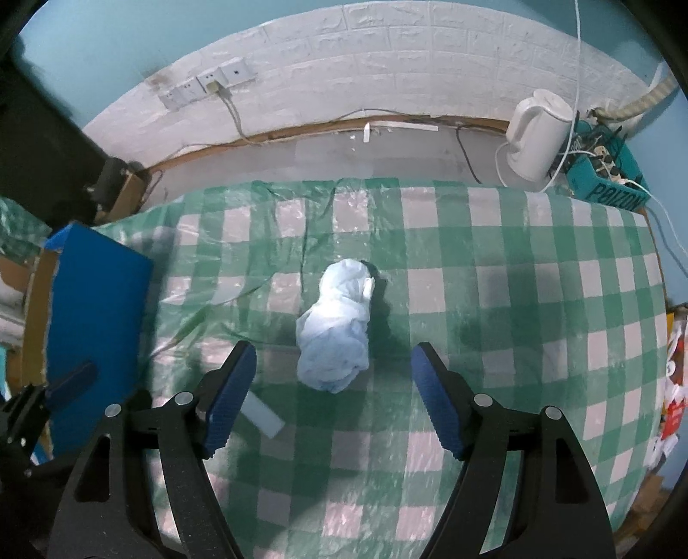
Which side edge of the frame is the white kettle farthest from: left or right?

Left

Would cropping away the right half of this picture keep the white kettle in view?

No

